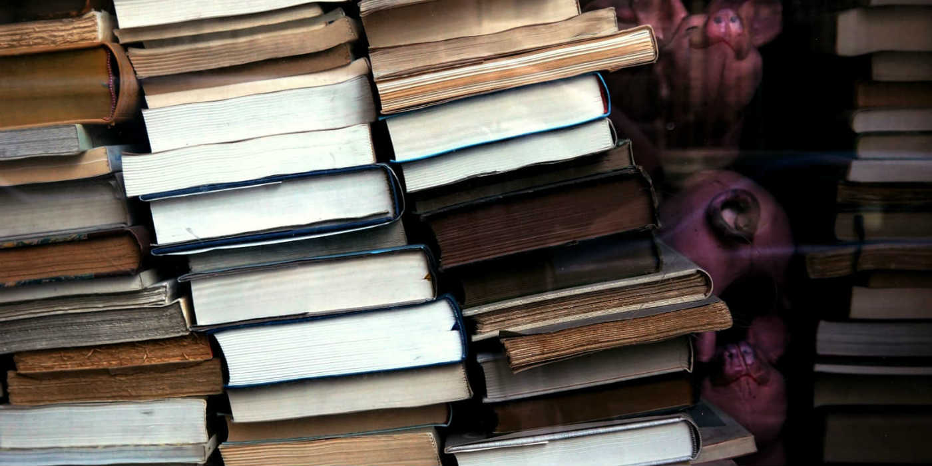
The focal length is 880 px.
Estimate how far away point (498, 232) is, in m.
0.551
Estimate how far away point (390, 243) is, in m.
0.568
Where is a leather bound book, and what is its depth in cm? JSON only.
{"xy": [544, 217], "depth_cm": 55.1}
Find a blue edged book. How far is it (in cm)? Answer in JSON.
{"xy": [345, 344], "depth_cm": 56.6}
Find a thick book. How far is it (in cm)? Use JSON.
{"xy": [518, 71], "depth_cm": 53.8}
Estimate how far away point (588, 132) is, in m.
0.547
